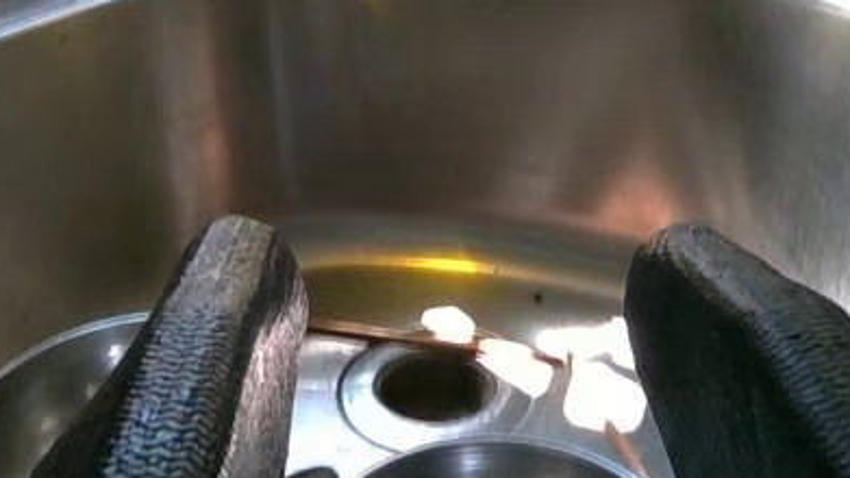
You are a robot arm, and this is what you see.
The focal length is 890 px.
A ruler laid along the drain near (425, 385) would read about 2.8 inches.
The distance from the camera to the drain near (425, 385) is 20.2 inches.
